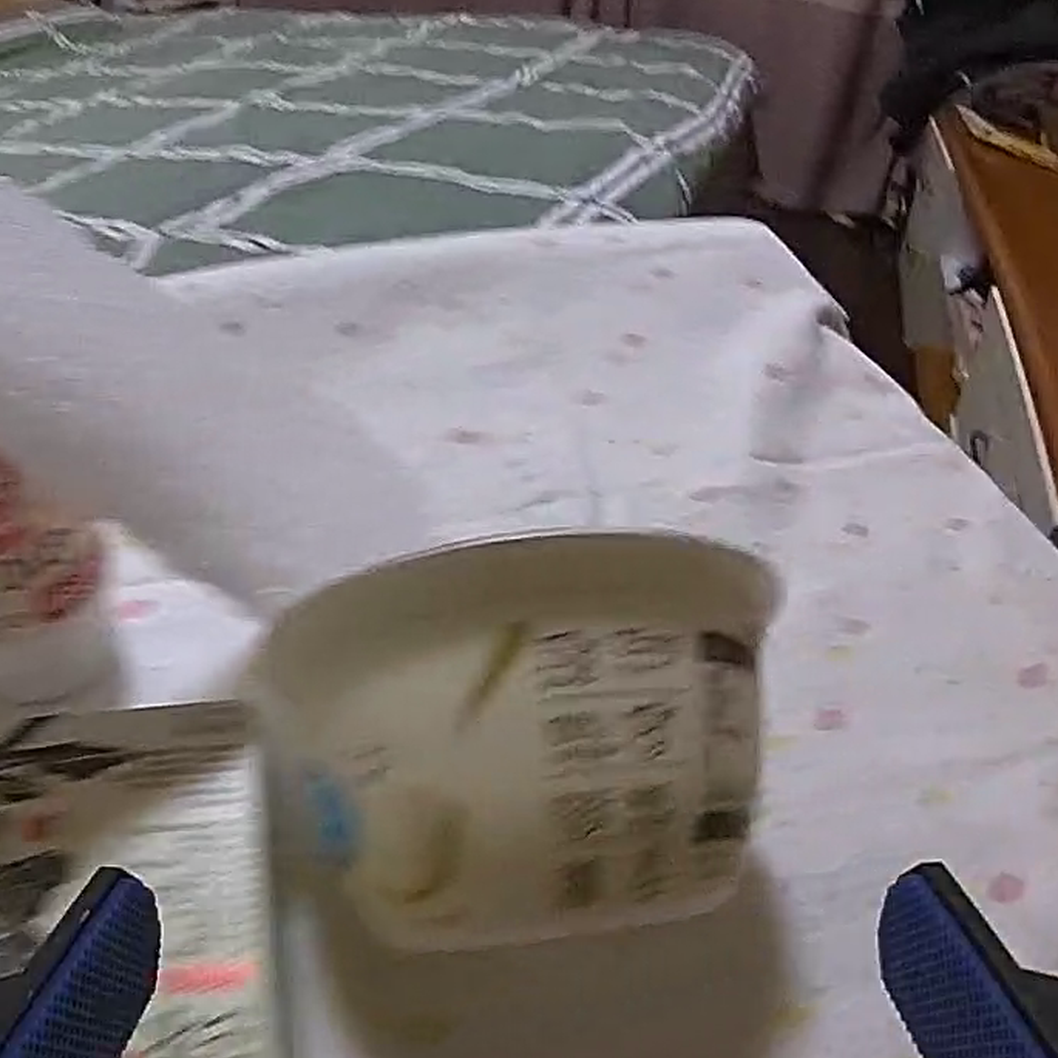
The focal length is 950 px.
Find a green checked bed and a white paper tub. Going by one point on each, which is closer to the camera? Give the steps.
Green checked bed: pixel (209, 119), depth ≈ 124.7 cm
White paper tub: pixel (533, 737), depth ≈ 12.8 cm
Comparison: 12.8 < 124.7
Answer: white paper tub
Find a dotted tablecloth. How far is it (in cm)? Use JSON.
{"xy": [904, 598], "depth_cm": 26.1}
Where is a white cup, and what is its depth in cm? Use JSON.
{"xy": [0, 567], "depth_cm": 18.1}
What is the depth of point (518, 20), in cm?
191.9
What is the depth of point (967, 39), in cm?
180.8
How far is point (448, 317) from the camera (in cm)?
33.8
